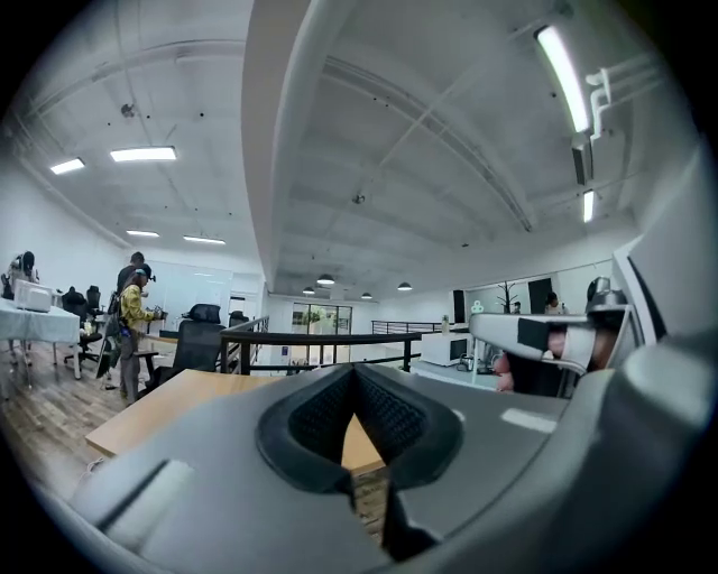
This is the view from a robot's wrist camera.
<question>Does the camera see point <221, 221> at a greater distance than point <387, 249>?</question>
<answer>no</answer>
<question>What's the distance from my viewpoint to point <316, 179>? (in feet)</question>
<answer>approximately 9.4 feet</answer>
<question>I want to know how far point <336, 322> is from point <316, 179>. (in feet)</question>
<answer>approximately 19.0 feet</answer>
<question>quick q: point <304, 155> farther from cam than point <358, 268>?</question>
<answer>no</answer>
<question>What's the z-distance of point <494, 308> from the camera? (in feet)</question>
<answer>approximately 15.9 feet</answer>
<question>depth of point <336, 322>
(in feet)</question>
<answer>approximately 24.1 feet</answer>
